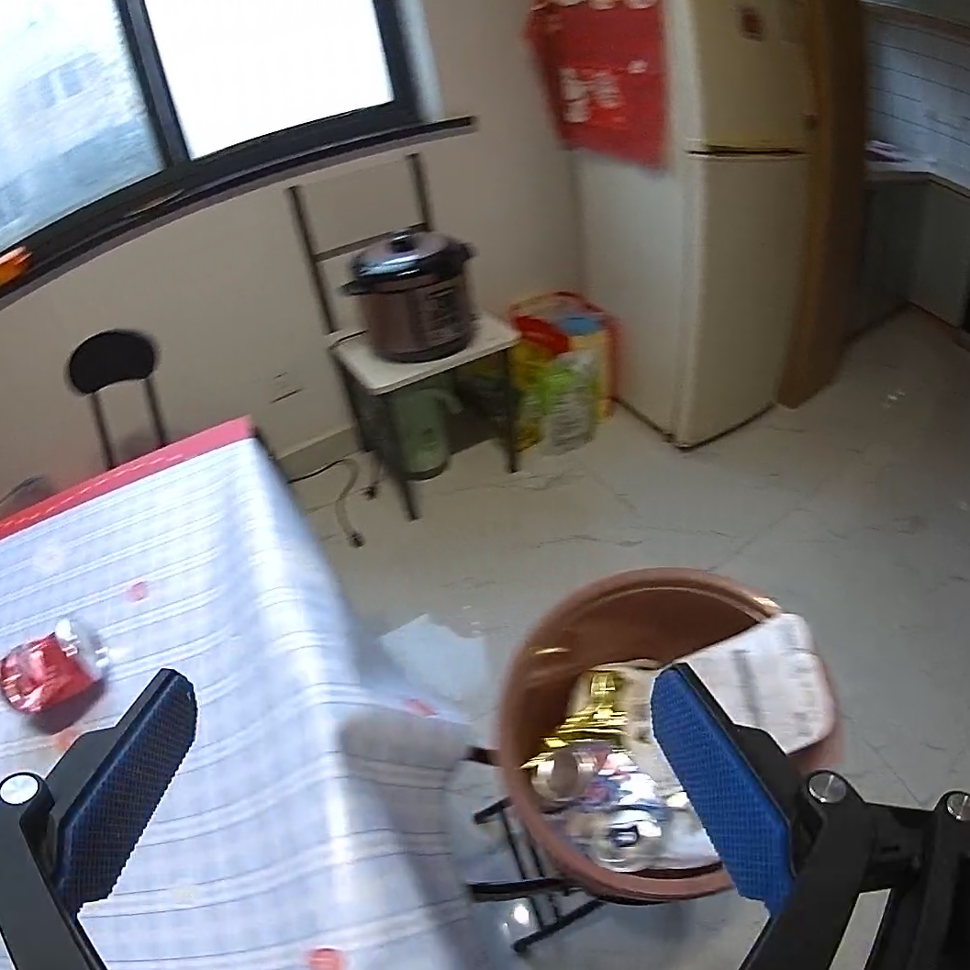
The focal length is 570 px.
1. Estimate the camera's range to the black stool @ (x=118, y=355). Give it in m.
Maybe 0.977 m.
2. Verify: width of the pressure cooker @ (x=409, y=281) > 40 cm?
No
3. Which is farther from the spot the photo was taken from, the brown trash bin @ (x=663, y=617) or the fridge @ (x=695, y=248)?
The fridge, by depth.
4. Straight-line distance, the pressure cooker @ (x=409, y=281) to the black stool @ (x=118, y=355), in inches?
Straight line: 24.2 in.
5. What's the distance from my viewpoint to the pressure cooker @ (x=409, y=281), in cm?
That's 111.3 cm.
